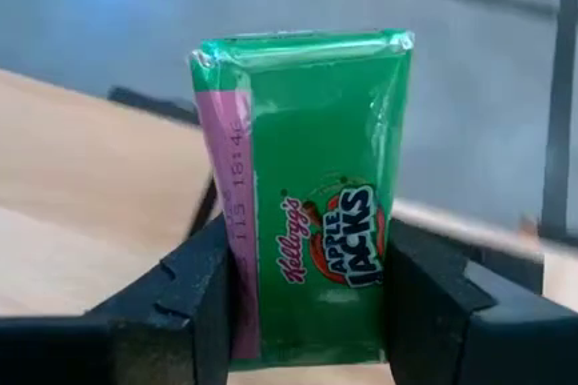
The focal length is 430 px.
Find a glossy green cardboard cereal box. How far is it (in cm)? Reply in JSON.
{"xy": [302, 91], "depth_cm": 7.6}
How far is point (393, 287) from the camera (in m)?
0.082
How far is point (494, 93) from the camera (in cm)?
154.5
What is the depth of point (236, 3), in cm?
172.7
